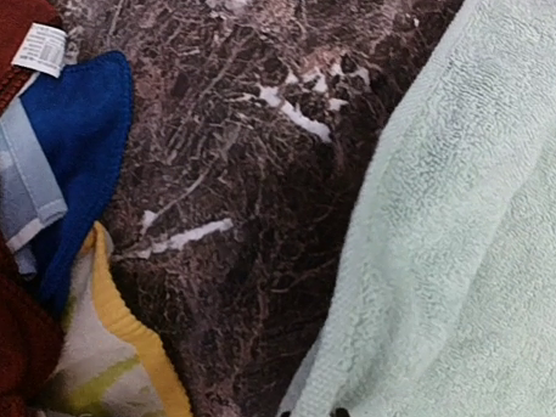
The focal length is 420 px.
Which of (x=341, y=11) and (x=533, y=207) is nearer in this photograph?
(x=533, y=207)

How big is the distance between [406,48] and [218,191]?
0.103 m

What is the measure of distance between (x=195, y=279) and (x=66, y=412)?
0.102m

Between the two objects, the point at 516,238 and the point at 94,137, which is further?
the point at 94,137

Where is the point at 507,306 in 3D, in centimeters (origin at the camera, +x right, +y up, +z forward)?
(9.2, -4.0, 14.7)

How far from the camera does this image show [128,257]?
19.0 cm

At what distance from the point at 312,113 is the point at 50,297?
14.5cm

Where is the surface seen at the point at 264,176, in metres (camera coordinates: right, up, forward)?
(-0.006, 0.013, 0.177)

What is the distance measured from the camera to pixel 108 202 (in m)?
0.194

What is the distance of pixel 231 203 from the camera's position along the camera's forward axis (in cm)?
17.9

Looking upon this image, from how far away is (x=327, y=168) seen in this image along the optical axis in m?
0.171

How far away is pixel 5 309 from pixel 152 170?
0.310 feet

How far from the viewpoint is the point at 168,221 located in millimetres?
186

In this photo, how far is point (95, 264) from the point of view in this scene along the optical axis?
0.547 ft

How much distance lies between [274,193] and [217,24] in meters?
0.088

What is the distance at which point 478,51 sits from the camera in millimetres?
151

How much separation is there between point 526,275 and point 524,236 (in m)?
0.016

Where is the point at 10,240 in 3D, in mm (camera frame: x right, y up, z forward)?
(-128, -15, 171)

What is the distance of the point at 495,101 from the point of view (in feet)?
0.488

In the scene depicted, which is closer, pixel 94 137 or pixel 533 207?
pixel 533 207

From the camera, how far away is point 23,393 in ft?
0.485
